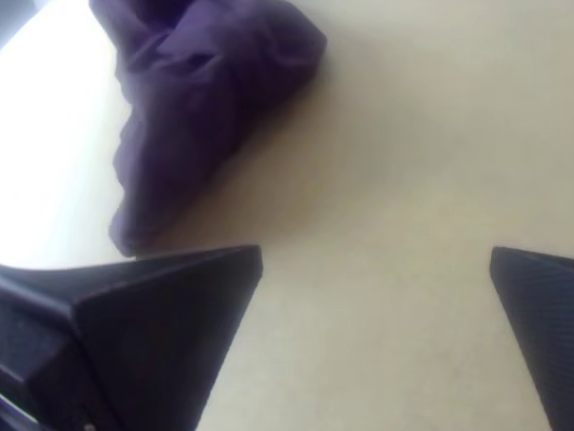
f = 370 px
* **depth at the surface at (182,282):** 7.7 cm
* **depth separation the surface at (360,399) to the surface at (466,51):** 10.3 cm
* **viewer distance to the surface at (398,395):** 16.5 cm
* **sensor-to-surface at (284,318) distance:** 20.2 cm
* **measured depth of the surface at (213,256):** 9.1 cm
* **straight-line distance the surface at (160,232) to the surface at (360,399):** 16.8 cm
